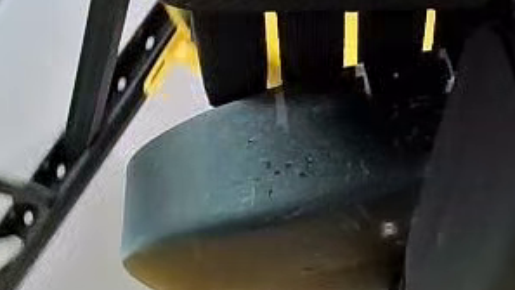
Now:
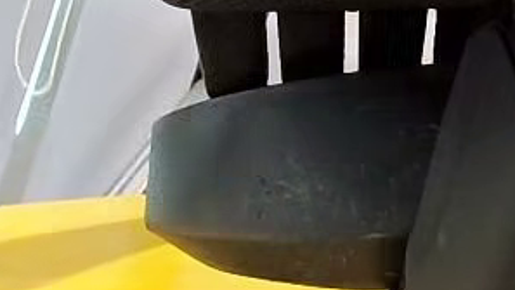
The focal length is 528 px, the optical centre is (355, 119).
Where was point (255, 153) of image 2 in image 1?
moved
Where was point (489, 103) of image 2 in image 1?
on the gripper
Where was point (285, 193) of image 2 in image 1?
moved
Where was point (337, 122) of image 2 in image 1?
moved
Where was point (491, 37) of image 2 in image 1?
on the gripper
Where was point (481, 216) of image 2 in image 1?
on the gripper
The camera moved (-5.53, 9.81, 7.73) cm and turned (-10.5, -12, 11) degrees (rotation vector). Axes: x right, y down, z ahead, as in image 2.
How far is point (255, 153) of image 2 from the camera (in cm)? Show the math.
In image 1: it moved, so can't triangulate
Depth ≈ 10.3 cm
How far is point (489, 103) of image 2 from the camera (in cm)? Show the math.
In image 1: it moves with the camera, so can't triangulate
Depth ≈ 6.1 cm
